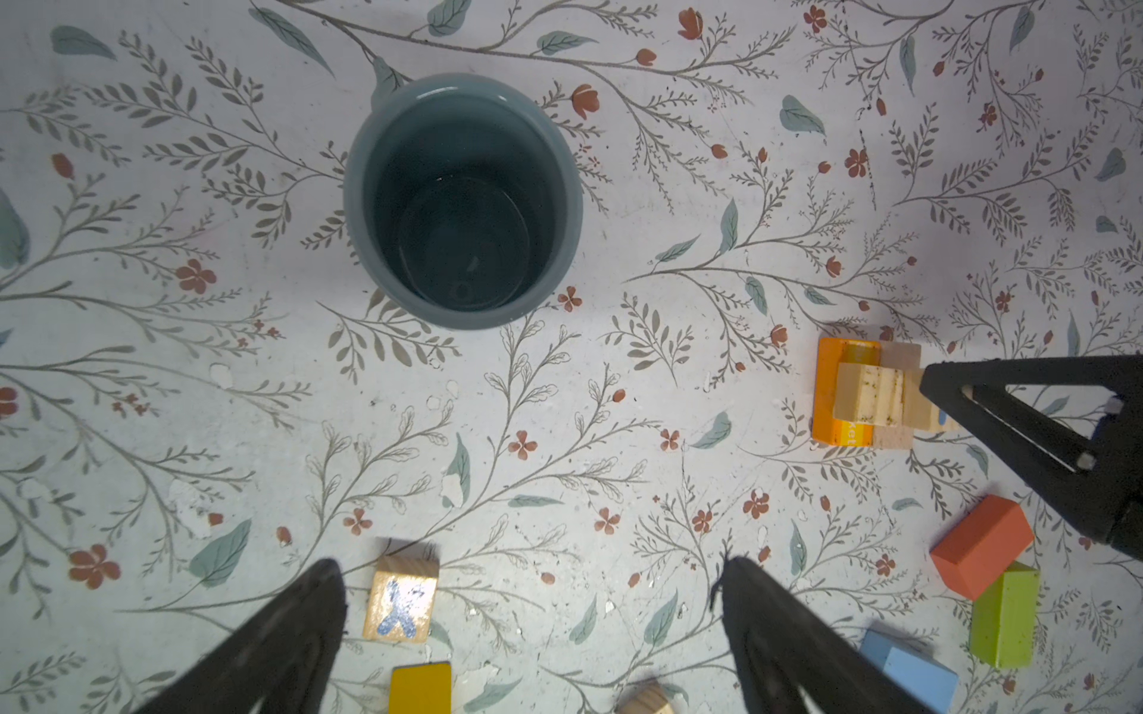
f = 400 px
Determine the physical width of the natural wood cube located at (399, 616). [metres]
0.029 m.
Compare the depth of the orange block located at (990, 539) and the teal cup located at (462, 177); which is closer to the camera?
The teal cup.
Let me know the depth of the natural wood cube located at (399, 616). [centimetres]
19.0 cm.
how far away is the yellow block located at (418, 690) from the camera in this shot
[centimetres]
20.0 cm.
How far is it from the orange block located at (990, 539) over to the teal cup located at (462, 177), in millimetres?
381 mm.
